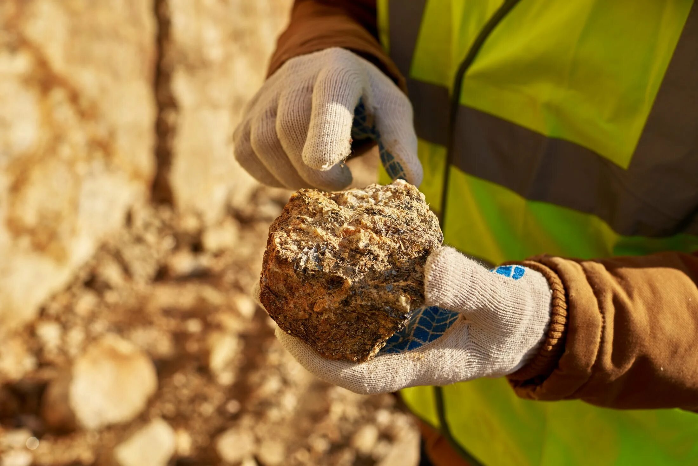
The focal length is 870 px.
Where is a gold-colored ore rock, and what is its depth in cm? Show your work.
Position in the image: (347, 266)
Opposite edges: (286, 330), (419, 192)
Size in pixels = √((419 - 286)² + (330 - 192)²) = 192 px
True size ≈ 12.8 cm
Depth = focal length · true size / size in pixels = 870 · 12.8 / 192 = 58.0 cm
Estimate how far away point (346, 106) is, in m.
0.628
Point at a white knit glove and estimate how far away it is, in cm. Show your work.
Position in the image: (454, 333)
Opposite edges: (320, 377), (550, 293)
Size in pixels = √((550 - 320)² + (377 - 293)²) = 245 px
True size ≈ 16.3 cm
Depth = focal length · true size / size in pixels = 870 · 16.3 / 245 = 57.9 cm
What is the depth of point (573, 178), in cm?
65.9
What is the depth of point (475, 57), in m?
0.677
